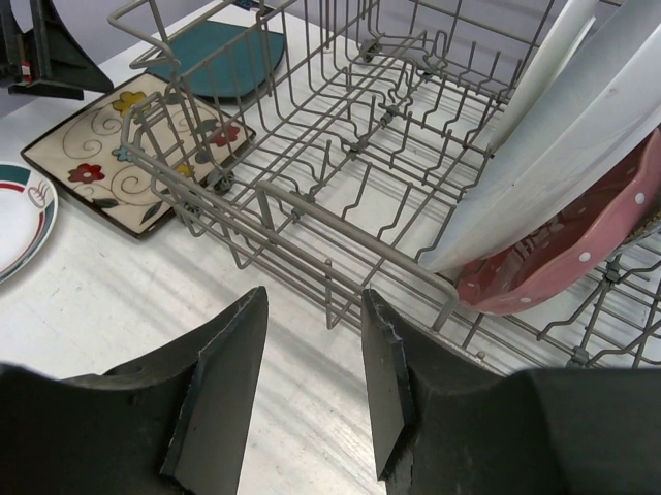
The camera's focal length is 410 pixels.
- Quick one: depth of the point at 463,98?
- 491 millimetres or so.
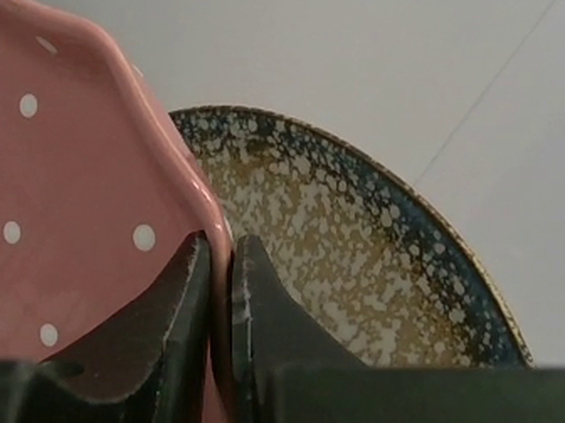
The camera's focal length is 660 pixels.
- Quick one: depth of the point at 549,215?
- 577 millimetres or so.
